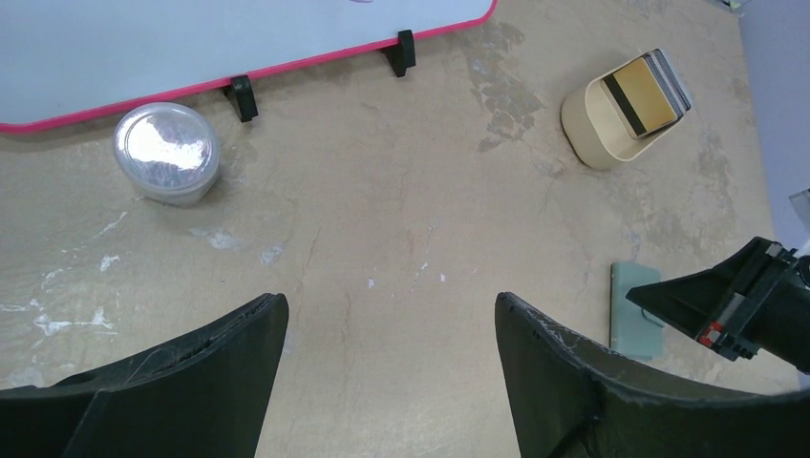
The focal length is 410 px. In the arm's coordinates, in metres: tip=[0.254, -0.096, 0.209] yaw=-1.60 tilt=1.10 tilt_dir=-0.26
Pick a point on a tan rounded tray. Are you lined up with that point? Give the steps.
Tan rounded tray: at (593, 143)
Where the gripper would land if it went straight down: (295, 313)
Error right in the picture ≈ 0.310 m
Error up in the picture ≈ 0.191 m
Picture right, in the arm's axes = (cos(yaw), sin(yaw)) = (cos(-1.60), sin(-1.60)) = (-0.029, -1.000)
Picture up, in the arm's axes = (-sin(yaw), cos(yaw)) = (1.000, -0.029)
Move = error right × picture right + error up × picture up = 0.310 × (-0.029, -1.000) + 0.191 × (1.000, -0.029) = (0.182, -0.316) m
Goal = tip + move = (0.254, -0.096) + (0.182, -0.316) = (0.436, -0.412) m
Length of the move = √(0.182² + (-0.316)²) = 0.365 m
Lined up (within 0.02 m)? 0.365 ≥ 0.02, so no
